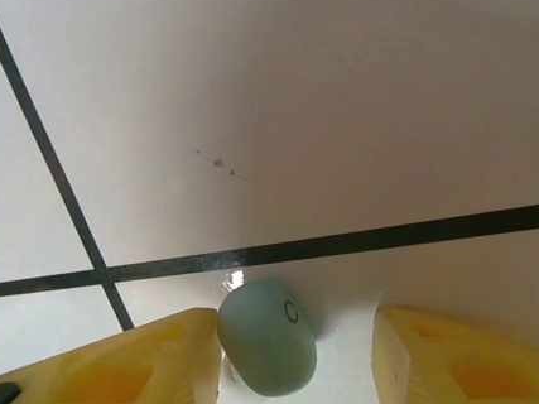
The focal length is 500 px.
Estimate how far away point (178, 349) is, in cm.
7.3
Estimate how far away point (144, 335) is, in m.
0.078
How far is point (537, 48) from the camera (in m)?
0.067
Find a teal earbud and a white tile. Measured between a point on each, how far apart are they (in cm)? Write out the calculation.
Teal earbud: pixel (265, 336), depth ≈ 8.5 cm
White tile: pixel (326, 29), depth ≈ 7.6 cm
Gap in the image plane ≈ 5.1 cm
Depth gap = 8.5 - 7.6 = 0.9 cm
Straight-line distance = √(gap in the image plane² + depth gap²) = √(5.1² + 0.9²) = 5.2 cm
